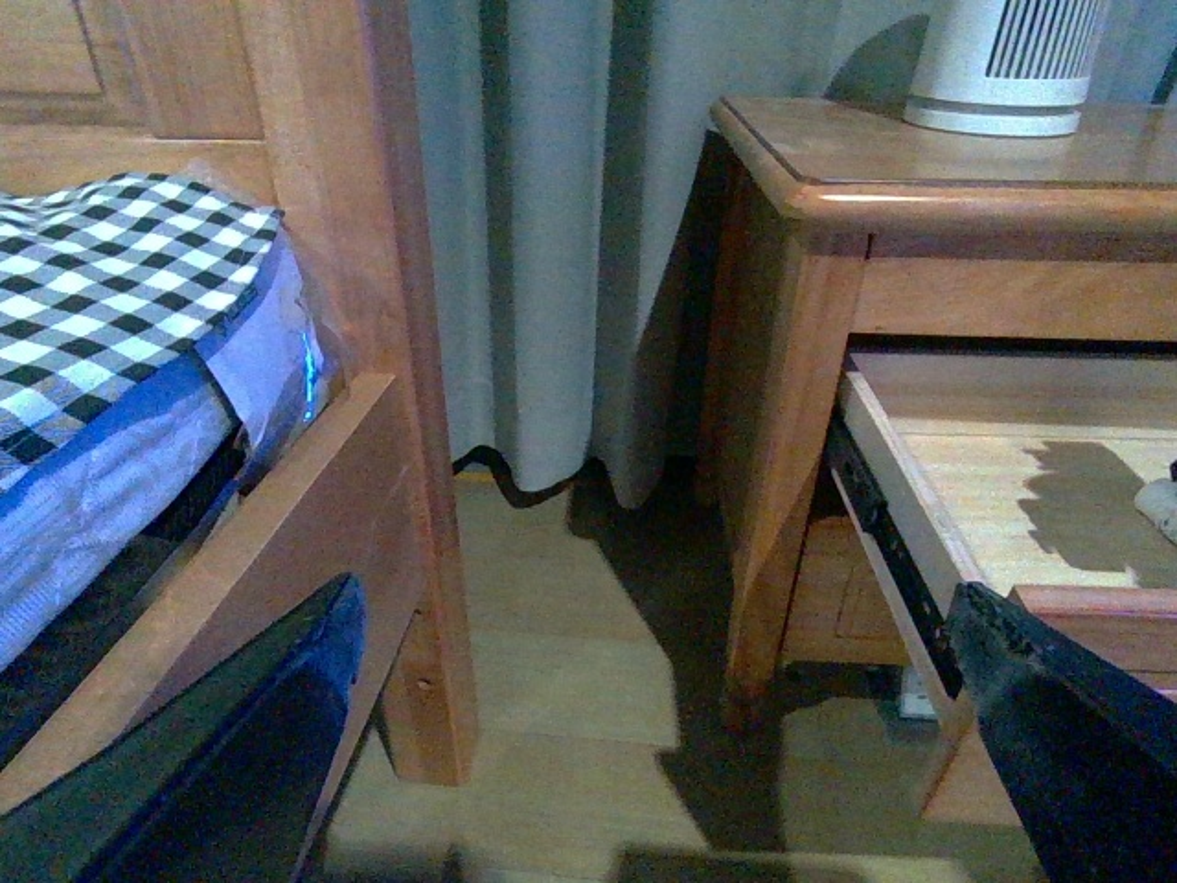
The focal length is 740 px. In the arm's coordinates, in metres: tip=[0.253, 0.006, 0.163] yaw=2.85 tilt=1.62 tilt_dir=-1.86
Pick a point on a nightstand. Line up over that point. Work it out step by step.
Nightstand: pixel (810, 276)
Where the gripper would land: below the picture
Error right in the picture: about 0.120 m
Error up in the picture: about 0.336 m
Picture right, in the arm's axes = (cos(yaw), sin(yaw)) = (cos(2.85), sin(2.85)) = (-0.958, 0.287)
Picture up, in the arm's axes = (-sin(yaw), cos(yaw)) = (-0.287, -0.958)
Move = error right * picture right + error up * picture up = 0.120 * (-0.958, 0.287) + 0.336 * (-0.287, -0.958) = (-0.211, -0.287) m
Target = tip + move = (0.253, 0.006) + (-0.211, -0.287) = (0.042, -0.281) m
Length of the move = sqrt((-0.211)^2 + (-0.287)^2) = 0.356 m
Lined up already (within 0.02 m)? 0.356 >= 0.02, so no
